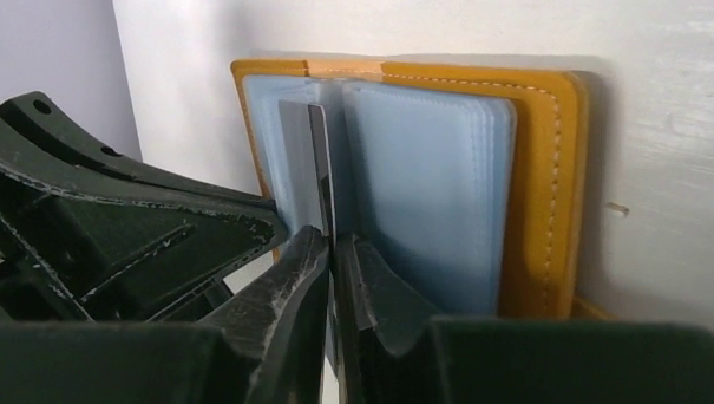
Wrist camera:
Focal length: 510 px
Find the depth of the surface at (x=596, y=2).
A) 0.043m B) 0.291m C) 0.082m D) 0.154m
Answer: C
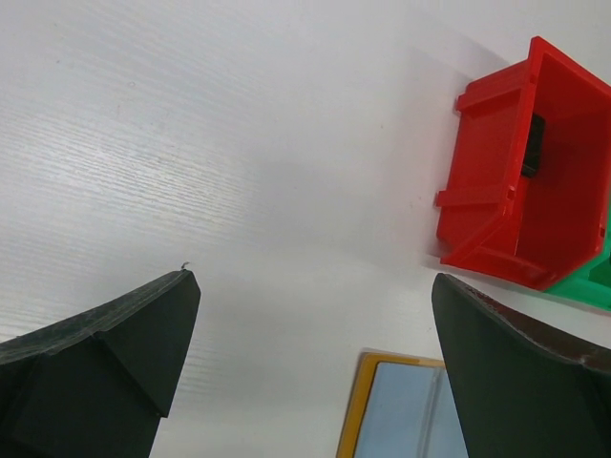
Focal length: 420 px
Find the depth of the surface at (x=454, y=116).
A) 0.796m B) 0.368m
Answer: B
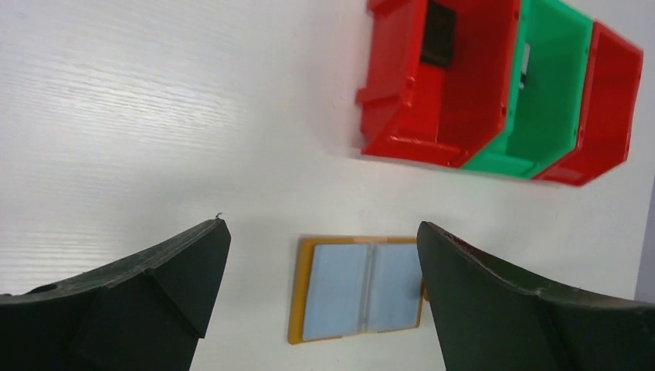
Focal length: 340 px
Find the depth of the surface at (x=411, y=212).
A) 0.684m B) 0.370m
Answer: B
